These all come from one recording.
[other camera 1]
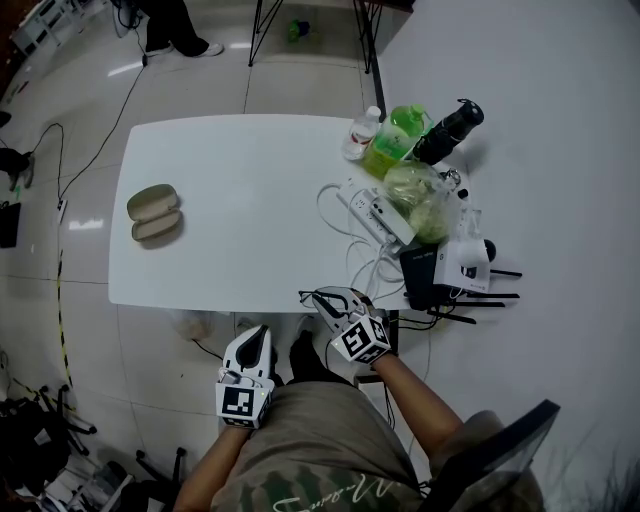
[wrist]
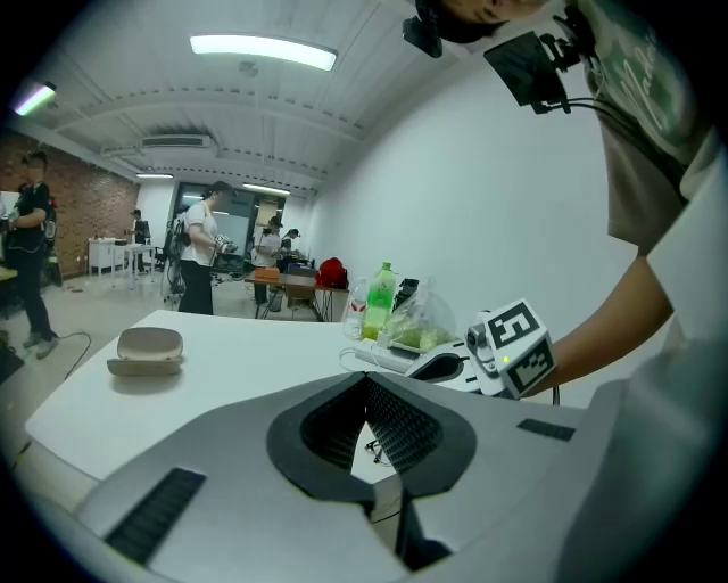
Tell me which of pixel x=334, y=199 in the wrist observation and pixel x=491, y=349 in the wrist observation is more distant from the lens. Pixel x=334, y=199 in the wrist observation
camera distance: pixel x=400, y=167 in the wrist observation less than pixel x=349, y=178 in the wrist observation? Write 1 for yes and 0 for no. 1
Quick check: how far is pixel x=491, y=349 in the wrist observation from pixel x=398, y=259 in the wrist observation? 1.027 m
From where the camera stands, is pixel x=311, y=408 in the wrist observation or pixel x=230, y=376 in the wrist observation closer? Pixel x=311, y=408 in the wrist observation
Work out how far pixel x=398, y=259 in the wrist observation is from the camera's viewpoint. 1.141 m
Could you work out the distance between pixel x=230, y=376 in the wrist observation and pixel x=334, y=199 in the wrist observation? 2.817 m
